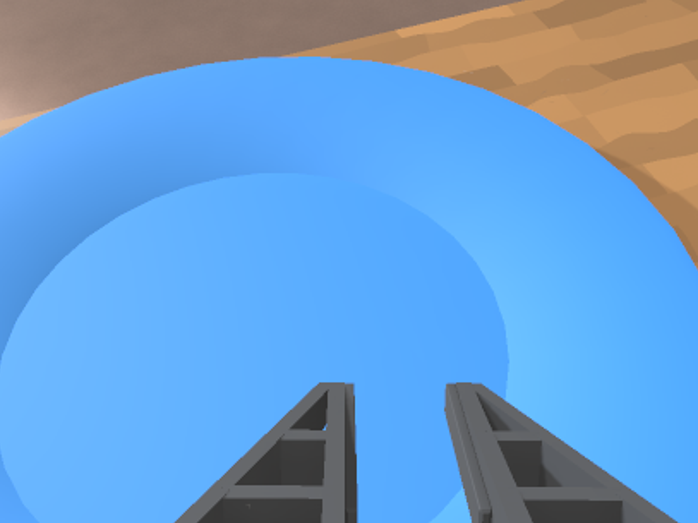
deeper of point 275,131 and the plate at pixel 198,323:
Point 275,131
camera proximity point 513,60 vs point 55,486:
Point 55,486
estimated depth of point 331,103:
24.9 centimeters
foreground pick, point 198,23 vs point 208,474:
Point 208,474
sensor-to-point 168,136 distance:
24.4 centimeters
